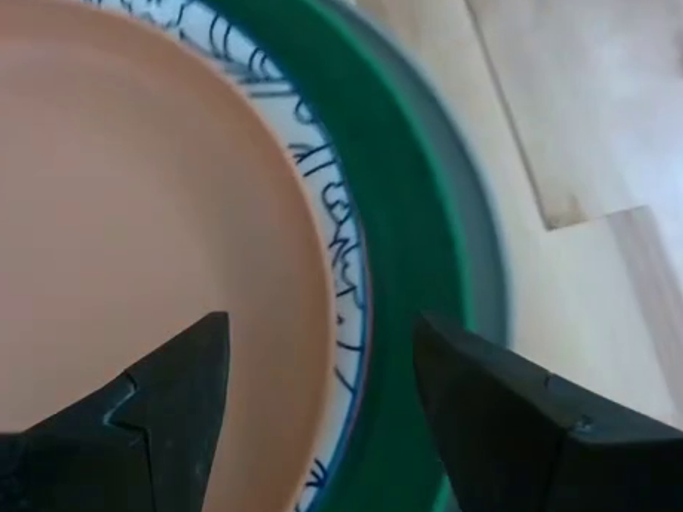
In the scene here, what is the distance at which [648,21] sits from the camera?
20.5cm

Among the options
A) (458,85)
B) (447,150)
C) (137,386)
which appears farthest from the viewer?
(458,85)

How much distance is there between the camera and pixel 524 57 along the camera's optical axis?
7.72 inches

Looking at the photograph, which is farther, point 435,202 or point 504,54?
point 504,54

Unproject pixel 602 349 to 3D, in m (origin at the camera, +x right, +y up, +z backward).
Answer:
(0.092, -0.033, -0.183)

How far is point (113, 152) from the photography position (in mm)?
142

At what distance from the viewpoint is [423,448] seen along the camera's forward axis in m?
0.131

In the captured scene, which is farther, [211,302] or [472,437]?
[211,302]

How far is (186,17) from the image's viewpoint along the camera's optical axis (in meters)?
0.137

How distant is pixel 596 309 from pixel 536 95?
0.084 metres

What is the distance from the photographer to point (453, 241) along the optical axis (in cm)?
13.9

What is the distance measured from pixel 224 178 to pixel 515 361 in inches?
3.72

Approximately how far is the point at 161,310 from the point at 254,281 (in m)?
0.029

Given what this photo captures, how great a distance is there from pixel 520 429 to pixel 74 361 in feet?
0.389

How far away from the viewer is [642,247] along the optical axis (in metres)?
0.191

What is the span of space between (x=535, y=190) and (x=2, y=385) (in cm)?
18.9

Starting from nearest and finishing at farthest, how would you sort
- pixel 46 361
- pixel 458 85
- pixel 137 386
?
pixel 137 386, pixel 46 361, pixel 458 85

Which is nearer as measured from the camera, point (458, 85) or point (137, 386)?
point (137, 386)

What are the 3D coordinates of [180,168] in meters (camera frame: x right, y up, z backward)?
(-0.049, 0.027, -0.142)

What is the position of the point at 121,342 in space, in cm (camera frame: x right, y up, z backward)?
(-6.4, -2.5, -13.4)

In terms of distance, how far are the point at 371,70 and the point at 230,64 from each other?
4.2 centimetres

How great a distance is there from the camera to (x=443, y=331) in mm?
95

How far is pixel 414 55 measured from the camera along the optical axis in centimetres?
18.9
